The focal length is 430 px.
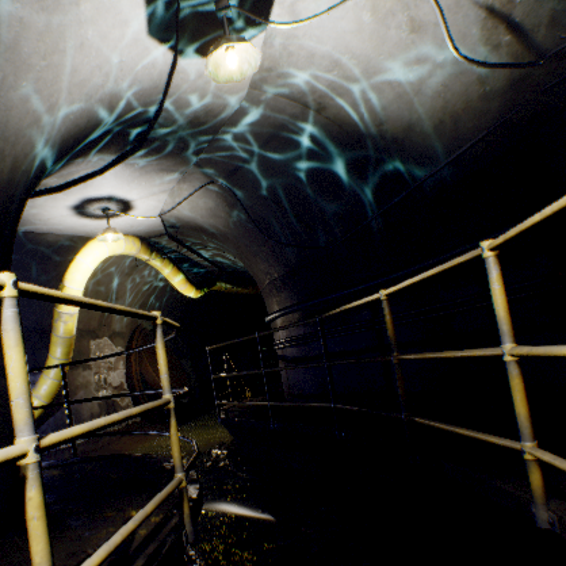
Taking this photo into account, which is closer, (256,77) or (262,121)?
(256,77)

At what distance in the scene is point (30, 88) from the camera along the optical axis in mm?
3223

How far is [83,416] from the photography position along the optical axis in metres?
8.95

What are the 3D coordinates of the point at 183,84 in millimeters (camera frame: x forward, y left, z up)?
(4607, 1051, 1984)

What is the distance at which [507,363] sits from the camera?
218 centimetres

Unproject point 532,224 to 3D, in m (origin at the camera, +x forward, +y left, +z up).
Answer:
(1.82, -0.91, 0.20)

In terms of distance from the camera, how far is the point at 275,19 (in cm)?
424

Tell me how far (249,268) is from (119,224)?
263 cm

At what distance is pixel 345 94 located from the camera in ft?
16.1

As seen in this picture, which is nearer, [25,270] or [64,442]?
[64,442]

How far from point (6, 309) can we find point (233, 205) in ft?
20.2

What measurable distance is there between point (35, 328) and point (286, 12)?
742 cm

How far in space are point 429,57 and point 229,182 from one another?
133 inches

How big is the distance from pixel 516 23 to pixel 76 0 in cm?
304

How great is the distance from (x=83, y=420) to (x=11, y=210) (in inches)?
275

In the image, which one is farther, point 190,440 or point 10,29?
point 190,440

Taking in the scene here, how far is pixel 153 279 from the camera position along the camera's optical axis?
11.9 metres

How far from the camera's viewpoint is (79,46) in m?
3.43

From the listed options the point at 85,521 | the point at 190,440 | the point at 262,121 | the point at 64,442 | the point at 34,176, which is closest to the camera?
the point at 64,442

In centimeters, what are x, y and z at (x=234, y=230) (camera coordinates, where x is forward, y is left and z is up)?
(782, 91, 88)

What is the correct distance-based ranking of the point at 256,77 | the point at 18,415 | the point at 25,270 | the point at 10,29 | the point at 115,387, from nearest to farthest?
the point at 18,415 → the point at 10,29 → the point at 256,77 → the point at 25,270 → the point at 115,387

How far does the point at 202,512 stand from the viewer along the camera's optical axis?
5257 mm

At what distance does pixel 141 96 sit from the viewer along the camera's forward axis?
465 centimetres
